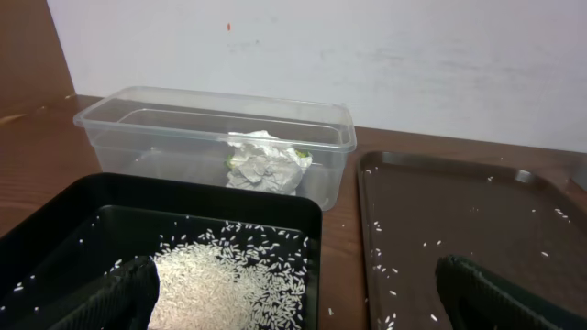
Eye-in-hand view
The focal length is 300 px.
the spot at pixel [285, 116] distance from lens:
43 cm.
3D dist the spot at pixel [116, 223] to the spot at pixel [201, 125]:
18 cm.
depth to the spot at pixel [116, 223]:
32 cm.
